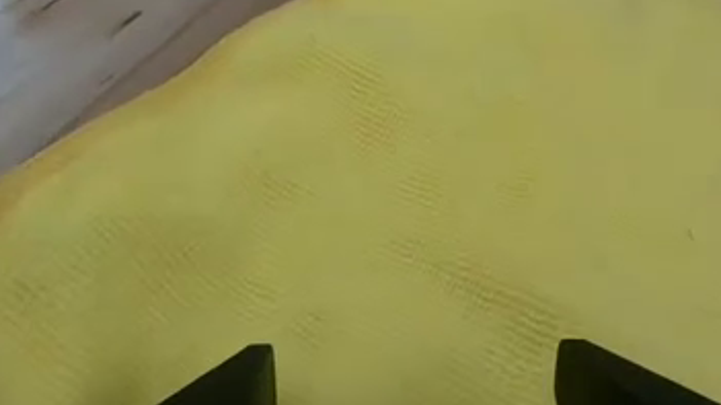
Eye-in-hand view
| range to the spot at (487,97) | 7 in |
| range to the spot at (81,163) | 6 in |
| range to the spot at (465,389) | 5 in |
